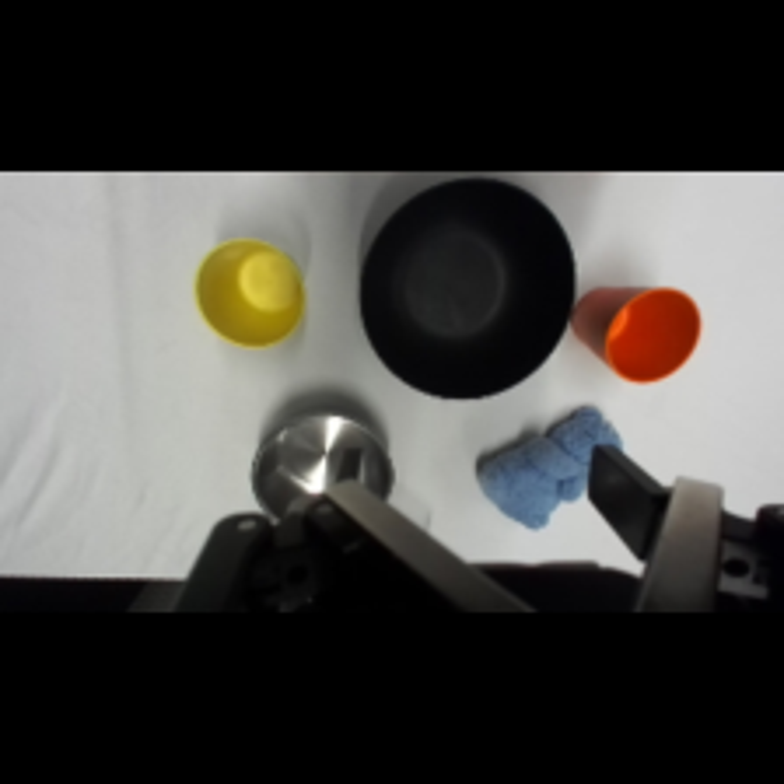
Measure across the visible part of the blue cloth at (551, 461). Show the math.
Real size ≈ 13.5 cm
Opposite edges: (502, 506), (601, 417)
Apparent size = √((601 - 502)² + (506 - 417)²) = 133 px
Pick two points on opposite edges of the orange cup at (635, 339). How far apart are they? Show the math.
Real size ≈ 8.1 cm
Opposite edges: (633, 379), (639, 292)
Apparent size = √((639 - 633)² + (379 - 292)²) = 87 px
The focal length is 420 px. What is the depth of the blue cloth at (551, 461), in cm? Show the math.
Distance = focal length × real size / apparent size = 420 × 13.5 / 133 = 42.6 cm
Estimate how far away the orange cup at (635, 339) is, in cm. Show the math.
Distance = focal length × real size / apparent size = 420 × 8.1 / 87 = 39.1 cm
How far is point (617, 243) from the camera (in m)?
0.394
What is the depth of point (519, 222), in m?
0.345
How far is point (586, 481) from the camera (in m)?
0.421
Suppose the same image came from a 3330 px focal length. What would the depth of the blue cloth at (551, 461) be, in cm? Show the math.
Distance = focal length × real size / apparent size = 3330 × 13.5 / 133 = 338.0 cm
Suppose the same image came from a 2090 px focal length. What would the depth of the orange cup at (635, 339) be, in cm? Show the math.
Distance = focal length × real size / apparent size = 2090 × 8.1 / 87 = 194.6 cm
